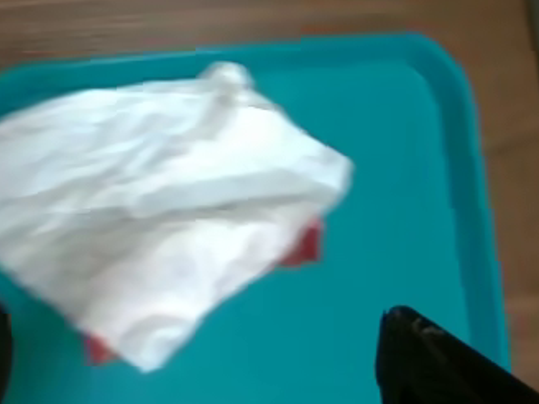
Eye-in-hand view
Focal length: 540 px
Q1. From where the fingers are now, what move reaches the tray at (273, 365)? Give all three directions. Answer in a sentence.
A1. The fingertips will meet the tray after a gripper-frame move of 1.7 inches to the right, 6.8 inches down and 5.6 inches forward.

